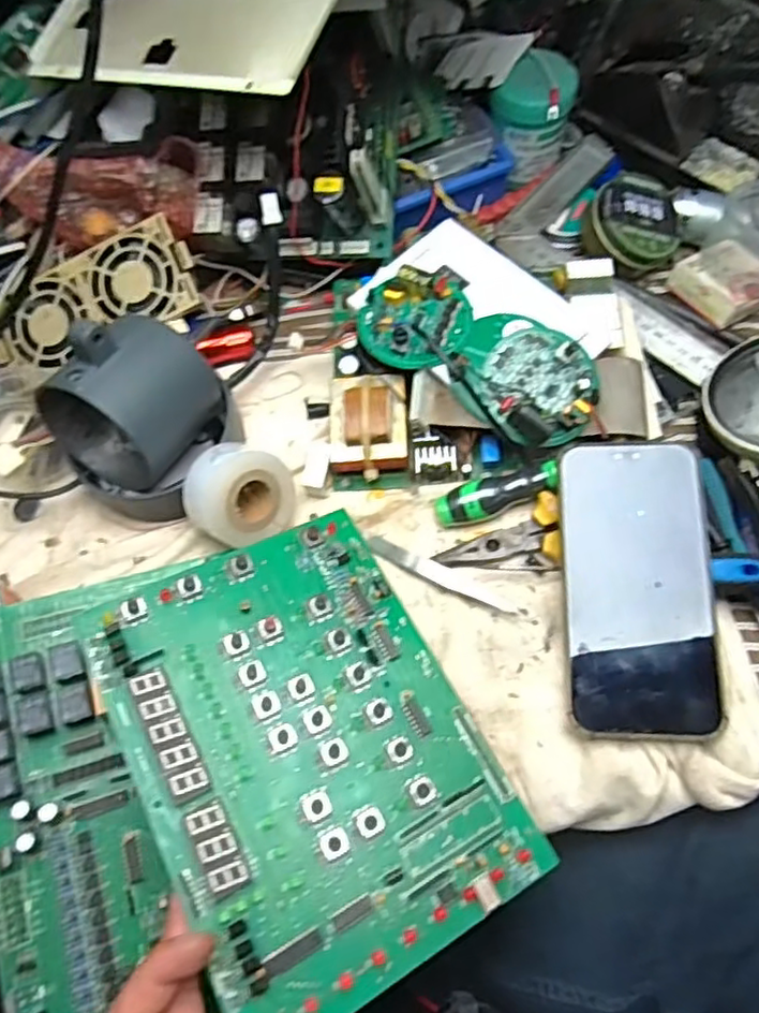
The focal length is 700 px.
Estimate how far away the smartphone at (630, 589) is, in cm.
38.9
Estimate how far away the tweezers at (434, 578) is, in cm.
42.5
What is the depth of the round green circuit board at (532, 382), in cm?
42.5
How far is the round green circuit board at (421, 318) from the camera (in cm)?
44.1
